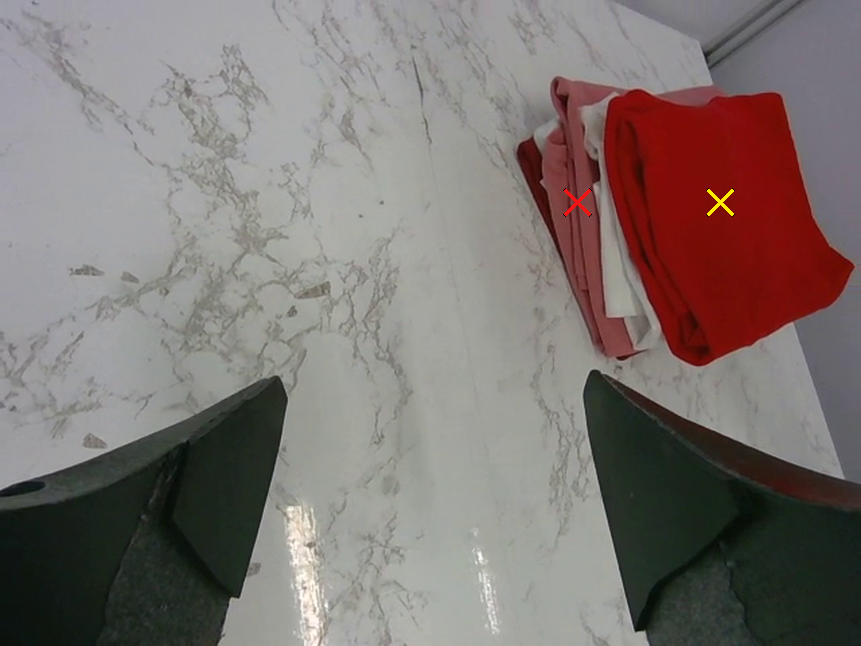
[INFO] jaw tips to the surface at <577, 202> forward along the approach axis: 286 millimeters
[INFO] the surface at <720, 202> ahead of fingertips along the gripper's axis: 267 millimeters
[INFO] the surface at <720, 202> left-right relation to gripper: right
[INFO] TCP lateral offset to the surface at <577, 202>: 121 millimeters right
